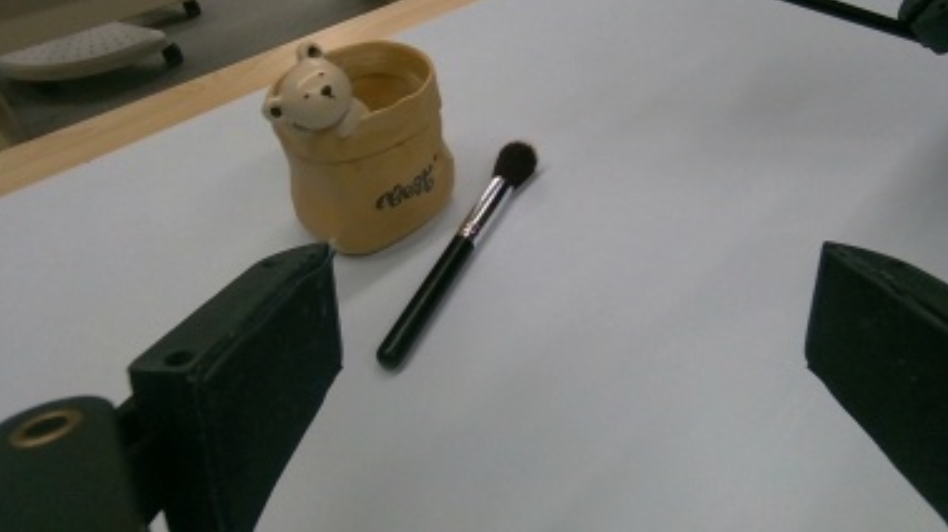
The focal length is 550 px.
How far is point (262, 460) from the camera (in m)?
0.071
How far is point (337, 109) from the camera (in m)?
0.215
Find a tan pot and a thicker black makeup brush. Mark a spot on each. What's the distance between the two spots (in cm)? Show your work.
Tan pot: at (374, 176), depth ≈ 24.6 cm
Thicker black makeup brush: at (515, 166), depth ≈ 30.1 cm
Difference in the image plane ≈ 6.4 cm
Depth difference = 30.1 - 24.6 = 5.5 cm
Straight-line distance = √(difference in the image plane² + depth difference²) = √(6.4² + 5.5²) = 8.4 cm
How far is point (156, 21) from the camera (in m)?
1.867
